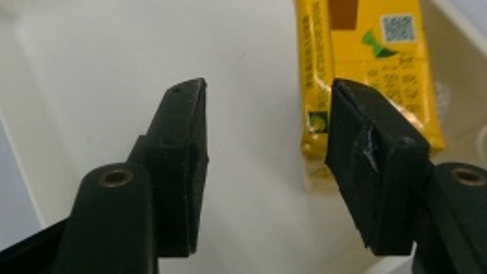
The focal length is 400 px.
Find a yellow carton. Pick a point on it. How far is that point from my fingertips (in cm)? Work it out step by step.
Where the fingertips would meet: at (277, 130), depth ~ 11.2 cm
Yellow carton: at (362, 36), depth ~ 13.1 cm
Forward = object depth - fingertip depth = 13.1 - 11.2 = 1.9 cm
Right of the fingertips ~ 2.9 cm
Down from the fingertips ~ -2.9 cm
Distance = sqrt(forward**2 + right**2 + down**2) = sqrt(1.9**2 + 2.9**2 + (-2.9)**2) = 4.5 cm
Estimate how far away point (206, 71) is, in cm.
24.8
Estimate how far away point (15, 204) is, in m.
0.243
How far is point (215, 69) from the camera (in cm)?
24.8
